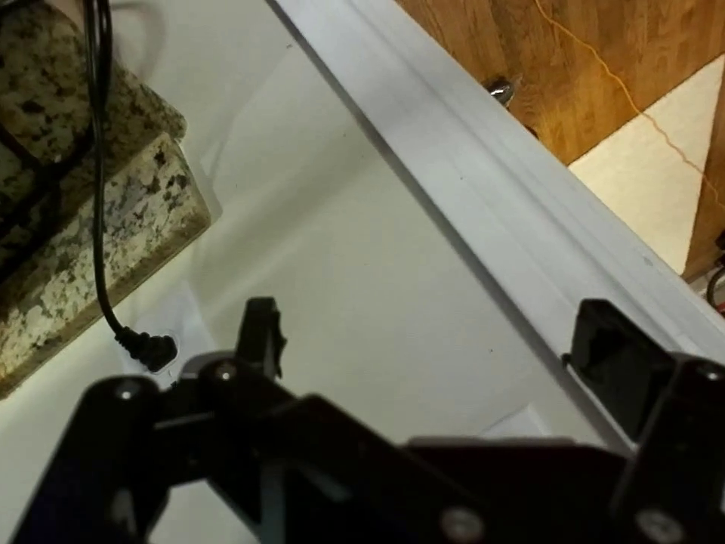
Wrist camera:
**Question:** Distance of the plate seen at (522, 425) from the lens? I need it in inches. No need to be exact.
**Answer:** Roughly 11 inches.

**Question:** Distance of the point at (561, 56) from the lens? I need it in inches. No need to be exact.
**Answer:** Roughly 84 inches.

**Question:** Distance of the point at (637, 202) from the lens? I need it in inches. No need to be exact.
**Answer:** Roughly 135 inches.

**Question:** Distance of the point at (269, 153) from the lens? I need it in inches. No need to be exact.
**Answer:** Roughly 17 inches.

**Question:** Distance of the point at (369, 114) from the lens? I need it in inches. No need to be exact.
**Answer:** Roughly 15 inches.

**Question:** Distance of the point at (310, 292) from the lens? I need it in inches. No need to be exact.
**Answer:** Roughly 14 inches.

